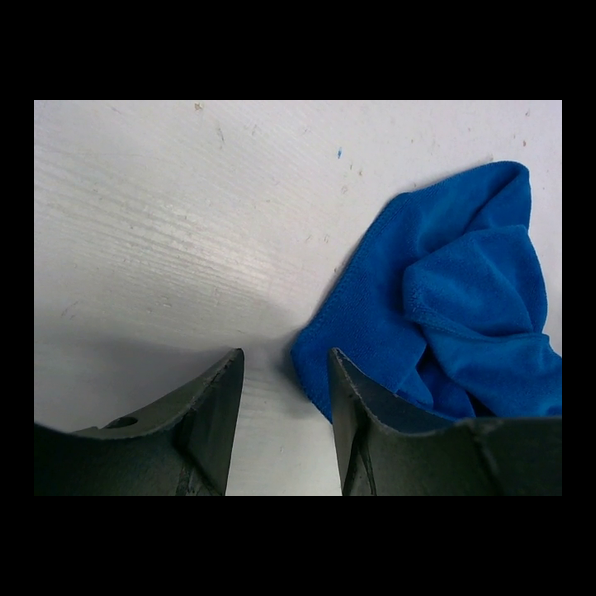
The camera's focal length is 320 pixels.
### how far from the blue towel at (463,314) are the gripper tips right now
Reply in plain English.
The blue towel at (463,314) is 4.3 in away.

